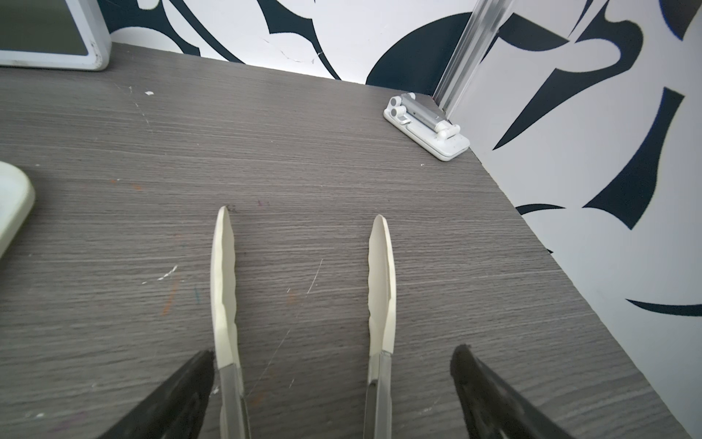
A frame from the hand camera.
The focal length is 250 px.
Input: Suppose you drive the end effector forward by 16 cm. Would you still come up short of the white folding stand at pixel (425, 129)? Reply YES or NO.
Output: YES.
Input: Could you work out how far sideways the hand has to go to line up with the white folding stand at pixel (425, 129)? Measure in cm. Leave out the unit. Positive means right.
Output: +12.1
